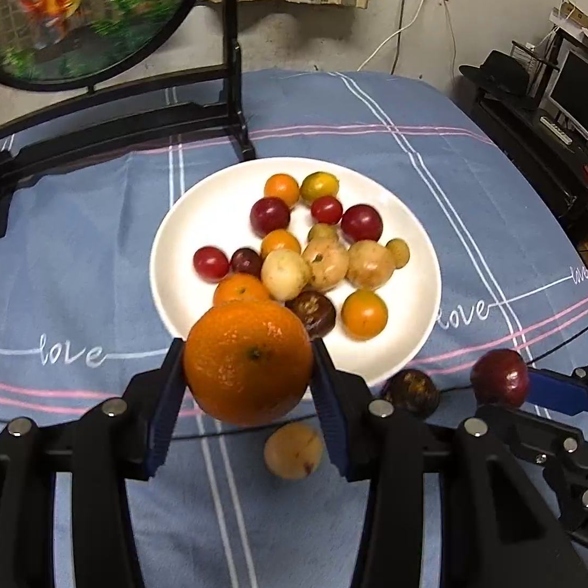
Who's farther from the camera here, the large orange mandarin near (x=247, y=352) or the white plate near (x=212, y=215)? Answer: The white plate.
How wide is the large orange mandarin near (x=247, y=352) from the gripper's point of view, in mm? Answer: 42 mm.
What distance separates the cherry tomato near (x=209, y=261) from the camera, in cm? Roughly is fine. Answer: 27 cm.
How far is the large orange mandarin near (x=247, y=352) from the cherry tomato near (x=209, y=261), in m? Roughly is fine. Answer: 0.18 m.
